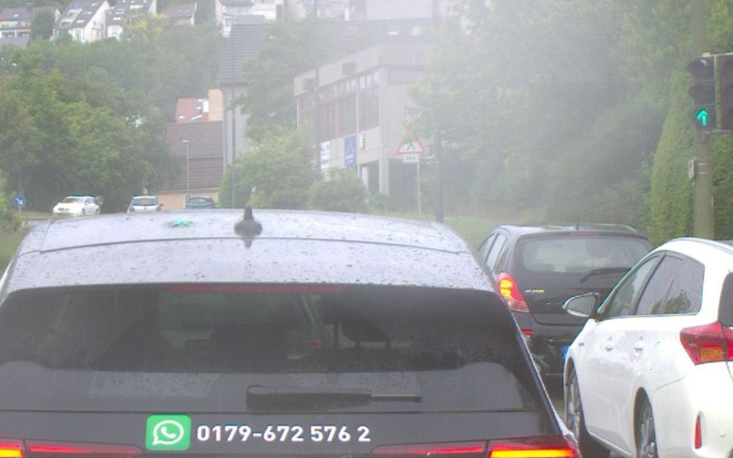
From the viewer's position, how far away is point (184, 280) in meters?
5.88

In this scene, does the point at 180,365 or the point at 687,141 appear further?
the point at 687,141

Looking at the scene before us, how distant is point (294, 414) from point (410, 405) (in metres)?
0.27

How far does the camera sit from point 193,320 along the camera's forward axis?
586cm

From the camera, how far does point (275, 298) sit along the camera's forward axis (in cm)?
583

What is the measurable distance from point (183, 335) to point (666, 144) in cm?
3727

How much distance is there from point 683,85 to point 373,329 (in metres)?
37.8

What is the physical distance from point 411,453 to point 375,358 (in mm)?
225

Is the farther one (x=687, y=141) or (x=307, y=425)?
(x=687, y=141)

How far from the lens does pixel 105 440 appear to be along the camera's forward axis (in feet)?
19.4

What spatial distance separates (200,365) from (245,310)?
0.21 metres

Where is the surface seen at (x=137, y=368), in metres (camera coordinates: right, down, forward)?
(-0.51, 0.31, 5.84)

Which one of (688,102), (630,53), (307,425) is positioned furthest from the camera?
(630,53)

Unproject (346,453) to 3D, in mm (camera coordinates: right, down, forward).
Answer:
(-44, 502, 5884)

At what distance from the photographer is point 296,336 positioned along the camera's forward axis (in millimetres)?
5887

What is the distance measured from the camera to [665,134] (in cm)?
4276

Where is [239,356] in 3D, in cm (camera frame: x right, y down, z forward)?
(-28, 28, 585)

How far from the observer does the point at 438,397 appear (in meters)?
6.04

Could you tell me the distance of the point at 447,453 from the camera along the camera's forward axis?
5834 millimetres

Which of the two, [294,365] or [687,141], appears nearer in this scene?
[294,365]

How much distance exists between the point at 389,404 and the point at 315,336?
225mm

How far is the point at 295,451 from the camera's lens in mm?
5867

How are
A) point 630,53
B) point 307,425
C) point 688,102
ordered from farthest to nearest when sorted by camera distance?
1. point 630,53
2. point 688,102
3. point 307,425
